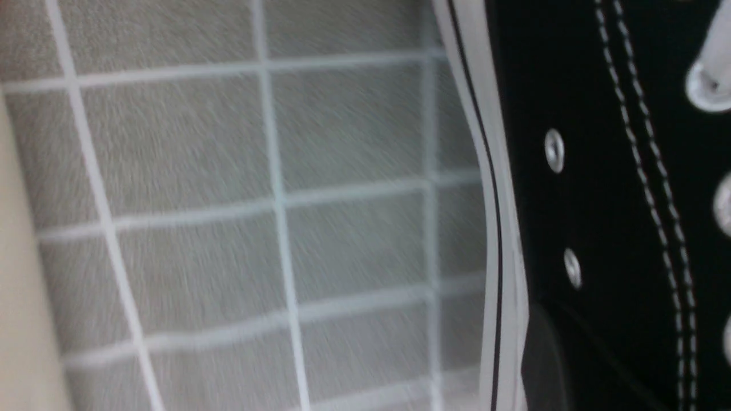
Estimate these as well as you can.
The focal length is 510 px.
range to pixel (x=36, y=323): 141 mm.
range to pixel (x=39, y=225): 137 mm.
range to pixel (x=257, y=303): 161 mm.
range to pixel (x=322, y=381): 175 mm.
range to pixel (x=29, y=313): 139 mm.
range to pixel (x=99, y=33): 128 mm.
